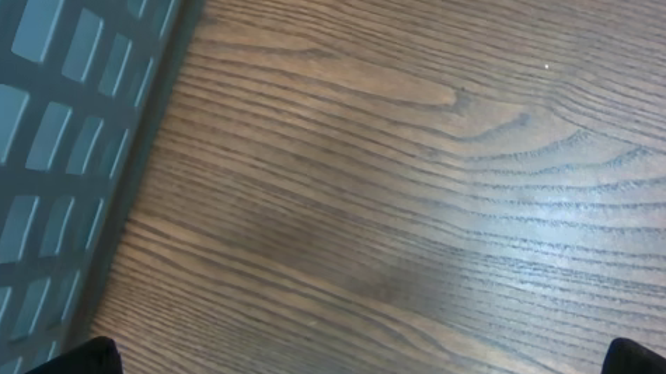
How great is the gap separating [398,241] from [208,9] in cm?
17.7

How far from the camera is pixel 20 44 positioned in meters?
0.147

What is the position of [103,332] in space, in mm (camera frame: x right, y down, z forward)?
(-134, 86, 269)

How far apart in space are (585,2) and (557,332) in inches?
7.05

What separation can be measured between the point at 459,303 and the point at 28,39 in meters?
0.217

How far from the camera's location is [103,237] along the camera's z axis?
240 mm

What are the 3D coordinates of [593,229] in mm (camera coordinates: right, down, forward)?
(138, 22, 232)

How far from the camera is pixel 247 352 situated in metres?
0.255

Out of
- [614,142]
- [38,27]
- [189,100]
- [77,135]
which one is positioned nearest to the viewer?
[38,27]

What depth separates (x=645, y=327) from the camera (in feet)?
0.733

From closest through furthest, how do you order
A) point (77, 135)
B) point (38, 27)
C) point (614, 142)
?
point (38, 27)
point (77, 135)
point (614, 142)

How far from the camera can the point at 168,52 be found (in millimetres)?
248

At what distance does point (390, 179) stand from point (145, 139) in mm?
137

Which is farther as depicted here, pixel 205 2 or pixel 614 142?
pixel 205 2

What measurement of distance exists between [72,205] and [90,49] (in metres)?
0.067

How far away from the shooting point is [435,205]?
0.246m

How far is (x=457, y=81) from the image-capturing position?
0.250m

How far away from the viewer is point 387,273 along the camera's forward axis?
0.808ft

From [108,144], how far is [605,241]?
250 mm

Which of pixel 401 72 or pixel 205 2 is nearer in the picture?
pixel 401 72

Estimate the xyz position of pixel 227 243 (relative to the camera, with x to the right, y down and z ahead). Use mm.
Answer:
(-59, 32, 262)

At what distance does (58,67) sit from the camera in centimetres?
16.6
